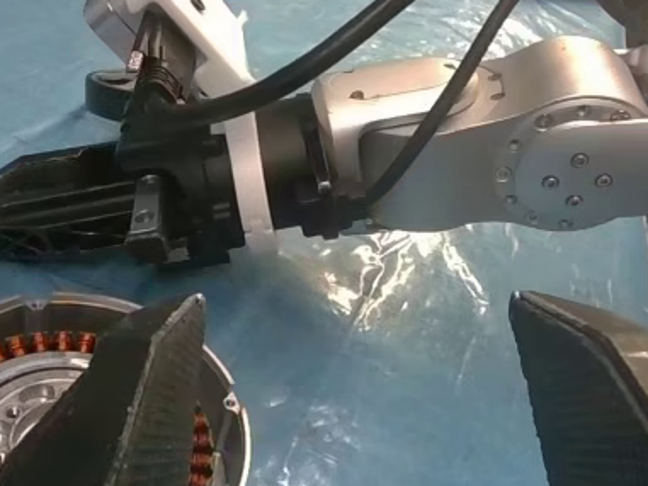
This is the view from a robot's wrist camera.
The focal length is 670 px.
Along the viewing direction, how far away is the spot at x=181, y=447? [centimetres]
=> 8.6 cm.
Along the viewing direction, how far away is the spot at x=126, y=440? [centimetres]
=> 6.5 cm.
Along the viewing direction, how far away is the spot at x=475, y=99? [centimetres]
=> 21.8 cm.
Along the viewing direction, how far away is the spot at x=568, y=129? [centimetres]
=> 20.5 cm.
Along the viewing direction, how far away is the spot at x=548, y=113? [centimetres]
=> 20.4 cm.
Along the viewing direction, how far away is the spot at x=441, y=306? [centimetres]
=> 28.6 cm.
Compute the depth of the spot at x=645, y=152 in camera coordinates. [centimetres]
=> 21.0 cm.
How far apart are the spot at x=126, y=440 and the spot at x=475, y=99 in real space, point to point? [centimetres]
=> 18.0 cm.
